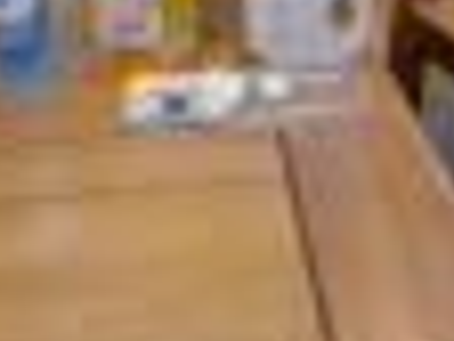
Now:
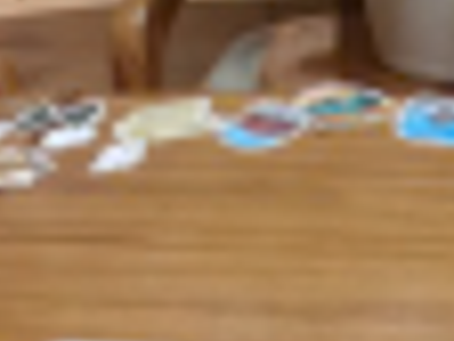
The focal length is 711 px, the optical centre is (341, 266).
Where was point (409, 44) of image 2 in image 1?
hidden
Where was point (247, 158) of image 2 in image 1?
out of view
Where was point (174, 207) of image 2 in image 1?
out of view
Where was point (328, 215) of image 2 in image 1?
out of view
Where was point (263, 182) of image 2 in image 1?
out of view
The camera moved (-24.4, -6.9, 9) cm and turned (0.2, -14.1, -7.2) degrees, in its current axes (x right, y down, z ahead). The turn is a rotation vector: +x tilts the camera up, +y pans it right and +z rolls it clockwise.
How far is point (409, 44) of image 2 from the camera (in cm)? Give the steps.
Match in image 1: hidden, so can't triangulate
Depth by eye ≈ 83.2 cm
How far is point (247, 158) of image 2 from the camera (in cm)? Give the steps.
Match in image 1: out of view, so can't triangulate
Depth by eye ≈ 39.4 cm
